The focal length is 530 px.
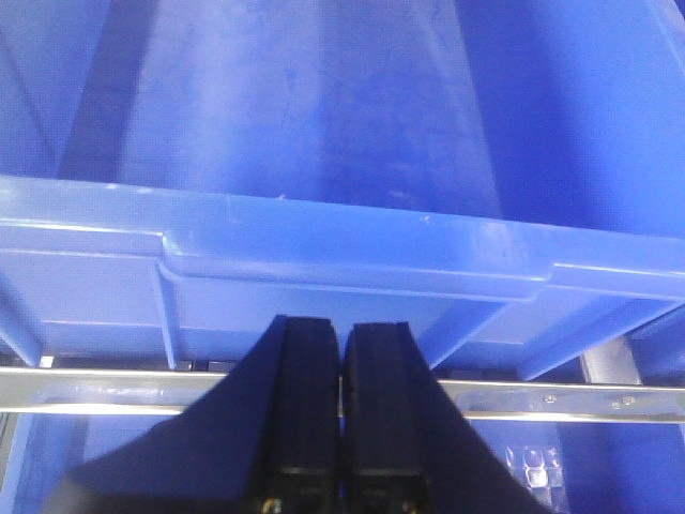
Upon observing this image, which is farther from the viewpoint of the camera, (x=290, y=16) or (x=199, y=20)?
(x=290, y=16)

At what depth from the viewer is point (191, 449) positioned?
0.223 feet

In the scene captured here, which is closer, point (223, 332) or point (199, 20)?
point (223, 332)

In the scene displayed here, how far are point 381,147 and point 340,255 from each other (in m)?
0.27

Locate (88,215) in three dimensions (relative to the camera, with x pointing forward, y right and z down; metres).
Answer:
(0.150, -0.069, -0.005)

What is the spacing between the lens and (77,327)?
0.837 ft

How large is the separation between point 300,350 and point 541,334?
0.21 metres

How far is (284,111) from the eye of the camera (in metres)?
0.41

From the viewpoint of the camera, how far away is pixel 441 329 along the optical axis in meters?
0.25

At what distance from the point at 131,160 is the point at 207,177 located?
0.169 feet

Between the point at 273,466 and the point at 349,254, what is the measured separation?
9.2cm

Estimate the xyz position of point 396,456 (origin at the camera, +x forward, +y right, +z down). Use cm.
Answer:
(7.4, 0.9, 3.1)

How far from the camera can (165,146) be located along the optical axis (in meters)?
0.37

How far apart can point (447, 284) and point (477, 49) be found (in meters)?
0.36

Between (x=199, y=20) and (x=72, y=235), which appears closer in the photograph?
(x=72, y=235)

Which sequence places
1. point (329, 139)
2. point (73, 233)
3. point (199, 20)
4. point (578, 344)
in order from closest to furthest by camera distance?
point (73, 233) < point (578, 344) < point (329, 139) < point (199, 20)

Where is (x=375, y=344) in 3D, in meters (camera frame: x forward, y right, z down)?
(0.103, 0.009, 0.022)

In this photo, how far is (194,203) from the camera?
0.519ft

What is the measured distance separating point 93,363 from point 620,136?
0.31m

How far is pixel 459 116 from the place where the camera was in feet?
1.48

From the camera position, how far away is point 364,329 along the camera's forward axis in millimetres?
108

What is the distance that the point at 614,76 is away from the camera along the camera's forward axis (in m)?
0.30

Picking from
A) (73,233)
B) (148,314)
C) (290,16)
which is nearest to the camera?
(73,233)
